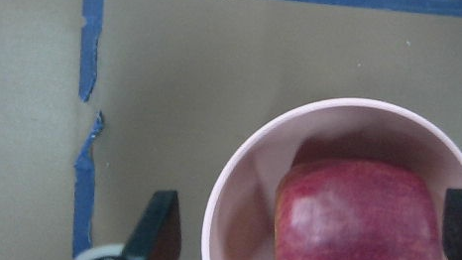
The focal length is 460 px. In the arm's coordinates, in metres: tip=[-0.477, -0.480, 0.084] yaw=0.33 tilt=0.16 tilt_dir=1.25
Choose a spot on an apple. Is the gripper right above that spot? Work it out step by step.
Apple: at (360, 253)
Going straight down, the gripper lands at: (297, 180)
Error right in the image ~ 0.022 m
Error up in the image ~ -0.025 m
Image right, in the arm's axes = (cos(yaw), sin(yaw)) = (cos(0.33), sin(0.33)) = (0.946, 0.324)
Image up, in the arm's axes = (-sin(yaw), cos(yaw)) = (-0.324, 0.946)
Move = error right * image right + error up * image up = 0.022 * (0.946, 0.324) + (-0.025) * (-0.324, 0.946) = (0.029, -0.017) m
New position = tip + move = (-0.477, -0.480) + (0.029, -0.017) = (-0.448, -0.497) m
Length of the move = sqrt(0.029**2 + (-0.017)**2) = 0.034 m
Lined up (within 0.02 m)? 0.034 >= 0.02, so no
